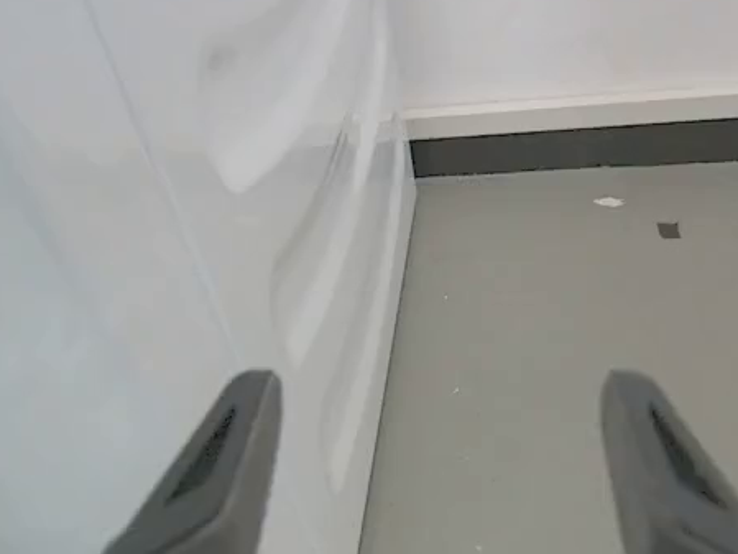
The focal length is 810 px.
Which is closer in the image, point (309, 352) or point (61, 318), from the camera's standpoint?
point (61, 318)

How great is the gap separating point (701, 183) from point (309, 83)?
0.45m

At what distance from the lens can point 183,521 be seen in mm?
83

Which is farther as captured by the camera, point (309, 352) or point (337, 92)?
point (337, 92)

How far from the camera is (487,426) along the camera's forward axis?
1.820 feet

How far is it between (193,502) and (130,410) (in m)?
0.17

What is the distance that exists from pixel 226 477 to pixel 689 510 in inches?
2.03

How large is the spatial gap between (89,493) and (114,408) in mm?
54

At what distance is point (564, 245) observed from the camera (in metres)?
0.69

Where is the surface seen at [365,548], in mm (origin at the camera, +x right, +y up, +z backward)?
(-3, -170, -496)

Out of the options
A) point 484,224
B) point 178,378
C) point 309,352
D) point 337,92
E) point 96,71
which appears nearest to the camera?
point 96,71

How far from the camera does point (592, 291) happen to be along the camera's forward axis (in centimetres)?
64.3

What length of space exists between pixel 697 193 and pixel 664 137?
60 millimetres

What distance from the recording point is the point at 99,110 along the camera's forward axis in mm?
222

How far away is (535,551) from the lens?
0.47 meters

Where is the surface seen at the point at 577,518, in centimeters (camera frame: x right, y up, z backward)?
(12.9, -15.0, -48.4)

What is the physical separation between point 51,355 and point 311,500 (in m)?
0.18

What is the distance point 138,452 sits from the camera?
264 millimetres

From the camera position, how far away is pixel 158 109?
0.26 m

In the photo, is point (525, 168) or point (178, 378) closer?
point (178, 378)

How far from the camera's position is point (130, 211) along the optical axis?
0.773 ft

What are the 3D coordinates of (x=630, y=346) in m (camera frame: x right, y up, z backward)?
(0.194, -0.051, -0.588)

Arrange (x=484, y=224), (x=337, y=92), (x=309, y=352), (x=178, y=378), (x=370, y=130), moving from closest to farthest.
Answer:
(x=178, y=378)
(x=309, y=352)
(x=337, y=92)
(x=370, y=130)
(x=484, y=224)
